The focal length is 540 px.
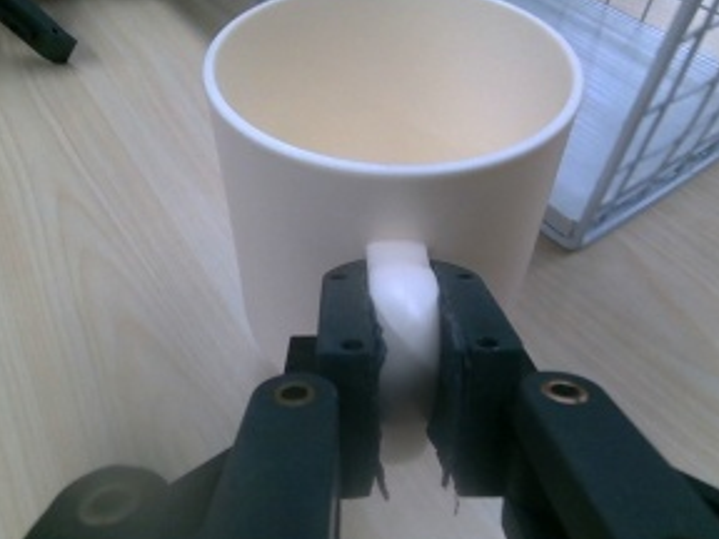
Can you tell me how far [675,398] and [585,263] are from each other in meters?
0.061

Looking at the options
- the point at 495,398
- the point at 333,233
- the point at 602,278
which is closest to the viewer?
the point at 495,398

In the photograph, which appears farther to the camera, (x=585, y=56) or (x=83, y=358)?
(x=585, y=56)

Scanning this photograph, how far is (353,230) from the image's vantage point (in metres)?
0.105

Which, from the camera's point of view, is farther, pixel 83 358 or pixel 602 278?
pixel 602 278

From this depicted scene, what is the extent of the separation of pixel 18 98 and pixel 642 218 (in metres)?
0.326

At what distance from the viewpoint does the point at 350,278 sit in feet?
0.317

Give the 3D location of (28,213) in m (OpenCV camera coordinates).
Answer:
(-0.150, -0.025, 0.242)

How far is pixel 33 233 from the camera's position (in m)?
0.234

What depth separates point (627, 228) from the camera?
23.6cm

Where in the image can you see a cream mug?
[388, 153]

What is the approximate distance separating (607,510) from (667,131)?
0.825ft

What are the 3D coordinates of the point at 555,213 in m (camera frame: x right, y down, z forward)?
(0.079, -0.023, 0.221)

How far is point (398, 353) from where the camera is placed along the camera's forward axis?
0.284ft

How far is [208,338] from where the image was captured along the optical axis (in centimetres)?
20.2

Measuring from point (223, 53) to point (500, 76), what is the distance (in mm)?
84

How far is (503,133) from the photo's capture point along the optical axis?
0.577 ft

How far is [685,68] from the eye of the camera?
0.566ft
